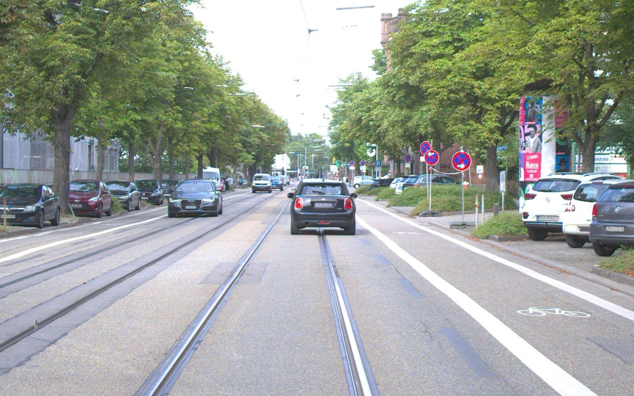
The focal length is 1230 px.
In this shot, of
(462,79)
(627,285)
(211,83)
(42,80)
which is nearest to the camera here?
(627,285)

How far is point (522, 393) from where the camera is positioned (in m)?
8.81

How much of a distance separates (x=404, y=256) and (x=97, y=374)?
15.2m

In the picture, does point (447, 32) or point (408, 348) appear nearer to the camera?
point (408, 348)

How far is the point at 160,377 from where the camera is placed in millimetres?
9268

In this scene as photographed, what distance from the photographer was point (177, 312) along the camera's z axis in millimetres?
13604

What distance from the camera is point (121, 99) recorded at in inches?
2168

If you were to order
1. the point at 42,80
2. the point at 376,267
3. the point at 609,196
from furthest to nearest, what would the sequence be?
1. the point at 42,80
2. the point at 609,196
3. the point at 376,267

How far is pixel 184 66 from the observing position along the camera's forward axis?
212ft

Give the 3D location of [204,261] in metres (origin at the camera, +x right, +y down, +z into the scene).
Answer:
(-1.98, 1.11, 21.76)

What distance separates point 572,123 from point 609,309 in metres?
22.6

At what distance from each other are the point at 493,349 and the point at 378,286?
6129mm

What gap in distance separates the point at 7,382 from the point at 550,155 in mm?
29157

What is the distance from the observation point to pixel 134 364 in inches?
386

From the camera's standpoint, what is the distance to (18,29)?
31.5m

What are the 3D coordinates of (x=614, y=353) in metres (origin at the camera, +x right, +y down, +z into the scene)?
(2.66, 1.38, 11.02)

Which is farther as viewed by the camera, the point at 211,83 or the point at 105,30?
the point at 211,83

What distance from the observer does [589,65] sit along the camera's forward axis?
108 ft

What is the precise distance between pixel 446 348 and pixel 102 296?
6257 mm

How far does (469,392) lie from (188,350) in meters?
2.90

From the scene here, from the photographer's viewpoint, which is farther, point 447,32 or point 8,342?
point 447,32

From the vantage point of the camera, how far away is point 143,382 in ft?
29.6

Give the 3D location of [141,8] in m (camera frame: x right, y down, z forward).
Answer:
(-5.98, -6.41, 42.01)
